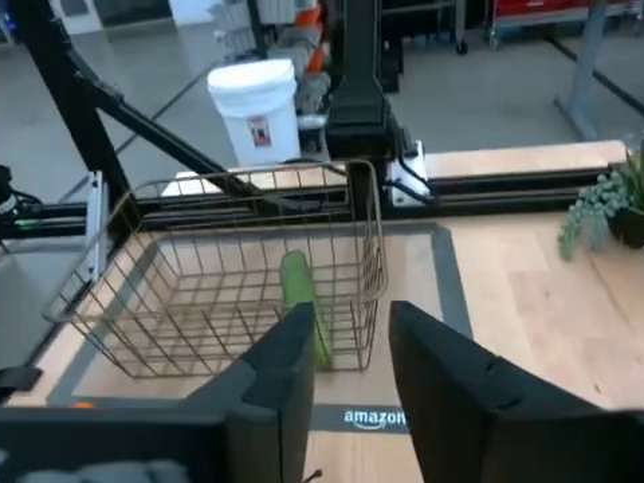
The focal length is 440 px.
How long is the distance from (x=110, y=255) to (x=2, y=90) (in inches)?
225.74

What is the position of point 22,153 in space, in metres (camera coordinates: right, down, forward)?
(-2.333, -0.683, 3.269)

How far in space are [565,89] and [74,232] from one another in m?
3.184

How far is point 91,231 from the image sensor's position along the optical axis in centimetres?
57.5

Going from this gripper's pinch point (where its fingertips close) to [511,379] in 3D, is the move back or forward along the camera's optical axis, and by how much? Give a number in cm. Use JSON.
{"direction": "back", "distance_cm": 4.4}

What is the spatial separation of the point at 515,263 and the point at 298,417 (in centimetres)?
47.4

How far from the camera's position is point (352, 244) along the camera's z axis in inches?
21.90

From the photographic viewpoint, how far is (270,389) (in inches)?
2.44

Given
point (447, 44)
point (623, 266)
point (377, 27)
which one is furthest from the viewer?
point (447, 44)

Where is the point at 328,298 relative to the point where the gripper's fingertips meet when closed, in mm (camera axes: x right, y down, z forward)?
(-1, 44, 374)

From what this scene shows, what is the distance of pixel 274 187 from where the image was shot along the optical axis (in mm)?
664

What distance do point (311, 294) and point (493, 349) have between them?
0.184 metres

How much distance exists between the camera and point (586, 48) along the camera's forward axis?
92.69 inches

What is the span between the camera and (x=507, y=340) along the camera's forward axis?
410mm

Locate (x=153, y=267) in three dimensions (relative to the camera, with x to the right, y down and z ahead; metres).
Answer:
(-0.226, 0.035, 0.573)

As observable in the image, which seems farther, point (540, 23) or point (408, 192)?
point (540, 23)

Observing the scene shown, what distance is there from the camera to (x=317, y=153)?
2.673 metres

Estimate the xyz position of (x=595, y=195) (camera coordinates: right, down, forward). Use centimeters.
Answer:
(31.0, -5.3, 49.9)

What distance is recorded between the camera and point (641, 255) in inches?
18.69

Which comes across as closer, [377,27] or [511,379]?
[511,379]

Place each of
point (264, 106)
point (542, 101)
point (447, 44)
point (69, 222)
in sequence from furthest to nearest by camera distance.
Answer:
point (447, 44) → point (542, 101) → point (264, 106) → point (69, 222)

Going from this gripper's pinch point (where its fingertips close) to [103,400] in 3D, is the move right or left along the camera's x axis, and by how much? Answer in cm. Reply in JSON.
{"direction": "left", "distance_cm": 21.9}

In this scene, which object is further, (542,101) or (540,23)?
(540,23)

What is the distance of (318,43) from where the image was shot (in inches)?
112.00

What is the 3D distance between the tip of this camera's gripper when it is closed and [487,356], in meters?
0.041

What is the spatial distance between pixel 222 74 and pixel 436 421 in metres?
2.318

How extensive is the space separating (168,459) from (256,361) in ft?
0.119
